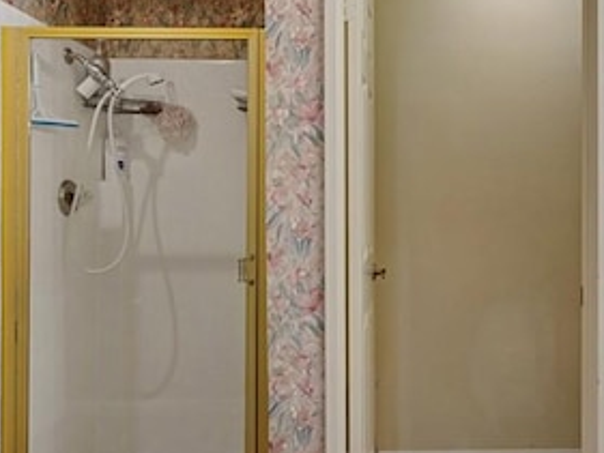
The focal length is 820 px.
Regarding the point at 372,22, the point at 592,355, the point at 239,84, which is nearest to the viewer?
the point at 592,355

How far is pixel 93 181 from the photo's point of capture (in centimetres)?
290

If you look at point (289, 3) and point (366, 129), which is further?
point (366, 129)

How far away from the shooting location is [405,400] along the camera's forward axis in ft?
11.9

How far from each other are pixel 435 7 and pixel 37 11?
1.61 meters

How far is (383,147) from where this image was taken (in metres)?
3.57

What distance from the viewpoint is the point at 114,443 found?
297cm

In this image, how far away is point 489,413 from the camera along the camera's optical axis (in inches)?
142

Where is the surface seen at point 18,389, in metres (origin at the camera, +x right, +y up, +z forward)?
(-0.91, -0.52, 2.79)

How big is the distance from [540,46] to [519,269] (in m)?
0.98

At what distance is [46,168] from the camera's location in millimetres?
2812

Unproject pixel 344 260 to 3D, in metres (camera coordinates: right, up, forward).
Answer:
(0.13, -0.10, 2.35)

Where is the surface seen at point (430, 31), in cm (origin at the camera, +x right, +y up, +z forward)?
(56, 85, 352)

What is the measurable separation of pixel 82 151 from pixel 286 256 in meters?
0.96

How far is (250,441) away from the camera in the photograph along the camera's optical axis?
106 inches

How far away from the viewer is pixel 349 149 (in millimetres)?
2382

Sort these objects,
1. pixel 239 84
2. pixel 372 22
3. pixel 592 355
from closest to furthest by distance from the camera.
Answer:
pixel 592 355 < pixel 239 84 < pixel 372 22

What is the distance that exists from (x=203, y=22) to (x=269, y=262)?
1768mm

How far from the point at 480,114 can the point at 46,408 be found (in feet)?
6.76

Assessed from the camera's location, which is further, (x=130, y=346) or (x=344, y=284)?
(x=130, y=346)

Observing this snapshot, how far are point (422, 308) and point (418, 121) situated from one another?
0.82 metres

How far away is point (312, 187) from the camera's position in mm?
2300
